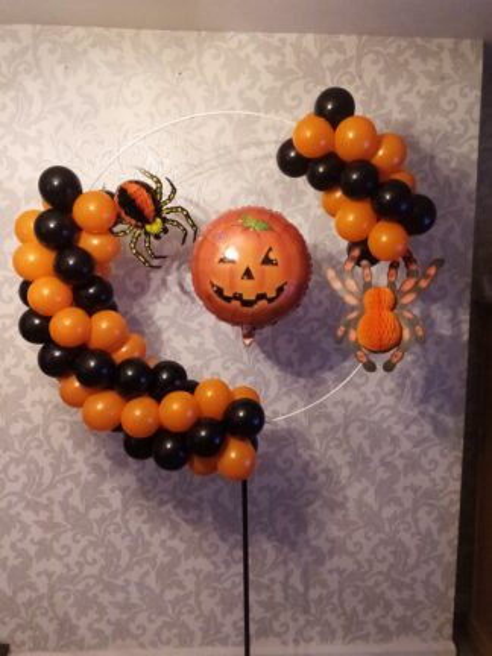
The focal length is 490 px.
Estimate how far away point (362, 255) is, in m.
1.46
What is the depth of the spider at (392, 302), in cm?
144.0
